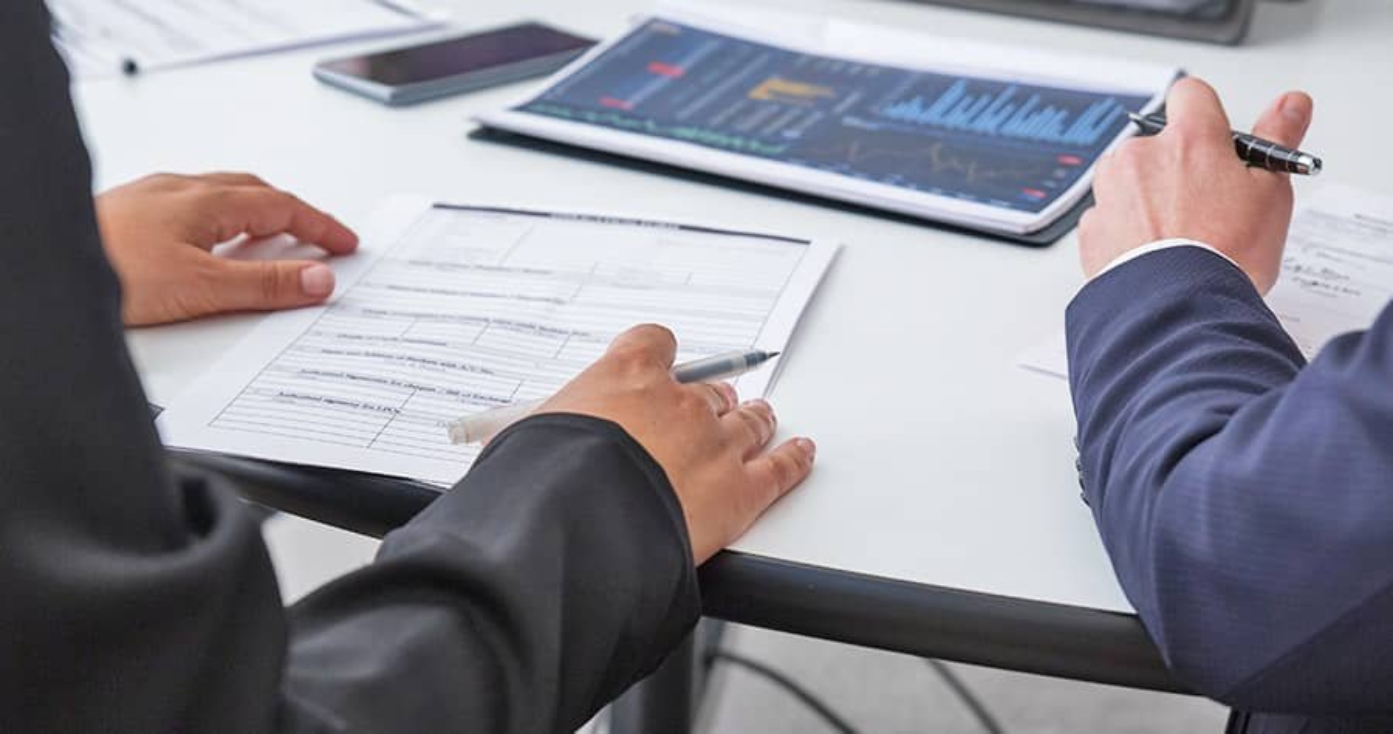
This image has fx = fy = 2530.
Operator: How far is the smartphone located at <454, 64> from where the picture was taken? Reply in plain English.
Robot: The smartphone located at <454, 64> has a depth from the camera of 53.2 inches.
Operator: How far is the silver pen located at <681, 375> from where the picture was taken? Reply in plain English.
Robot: The silver pen located at <681, 375> has a depth from the camera of 38.6 inches.
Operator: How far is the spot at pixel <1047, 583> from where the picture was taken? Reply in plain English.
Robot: The spot at pixel <1047, 583> has a depth from the camera of 35.4 inches.
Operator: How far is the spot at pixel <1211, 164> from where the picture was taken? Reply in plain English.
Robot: The spot at pixel <1211, 164> has a depth from the camera of 41.1 inches.
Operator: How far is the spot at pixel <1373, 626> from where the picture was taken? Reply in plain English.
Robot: The spot at pixel <1373, 626> has a depth from the camera of 32.6 inches.
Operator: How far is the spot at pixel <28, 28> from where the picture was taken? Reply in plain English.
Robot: The spot at pixel <28, 28> has a depth from the camera of 28.7 inches.
